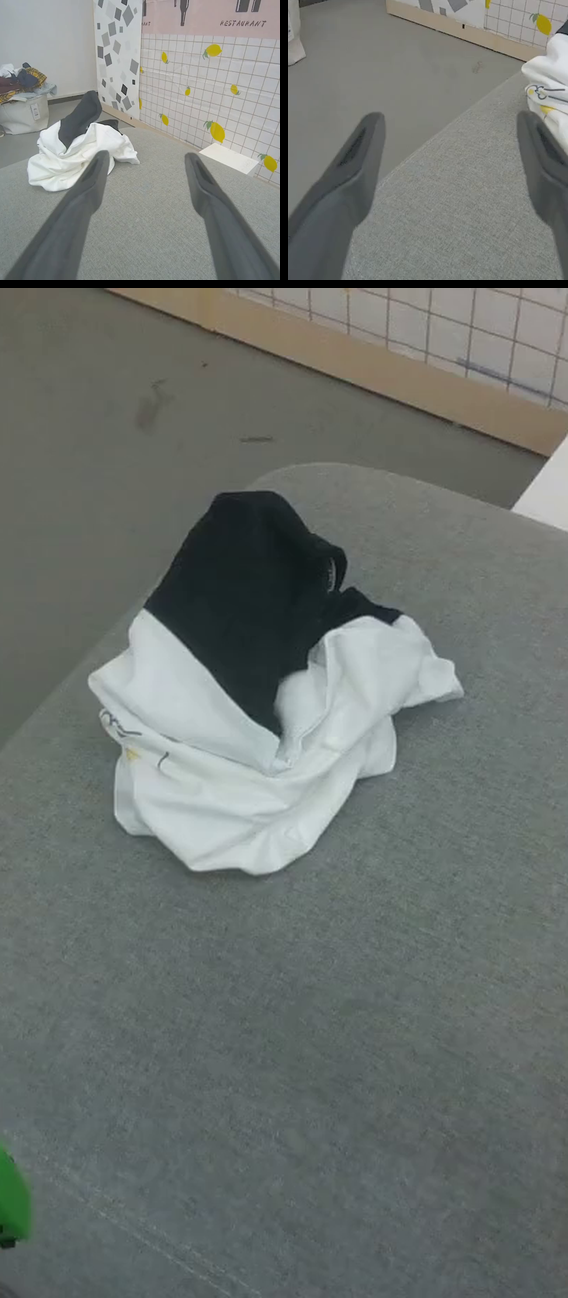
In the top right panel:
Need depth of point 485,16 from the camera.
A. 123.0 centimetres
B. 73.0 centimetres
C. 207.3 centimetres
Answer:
A
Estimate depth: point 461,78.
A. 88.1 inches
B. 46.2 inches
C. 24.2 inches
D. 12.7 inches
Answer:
B
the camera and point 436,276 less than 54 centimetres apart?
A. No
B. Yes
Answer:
B
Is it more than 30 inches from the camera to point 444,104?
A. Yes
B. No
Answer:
A
